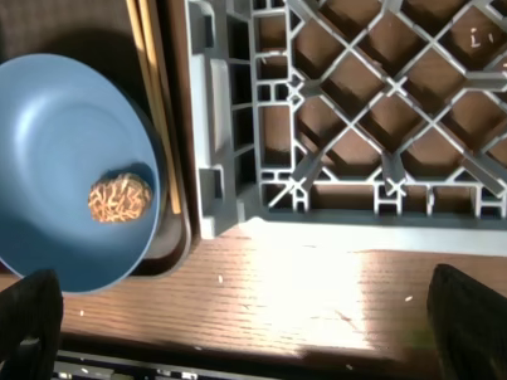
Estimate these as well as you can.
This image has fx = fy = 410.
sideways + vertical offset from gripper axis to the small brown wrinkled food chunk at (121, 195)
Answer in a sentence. You'd move 10.8 centimeters to the left and 10.6 centimeters down.
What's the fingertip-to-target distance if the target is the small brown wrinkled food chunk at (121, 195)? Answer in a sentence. I estimate 27.1 centimeters.
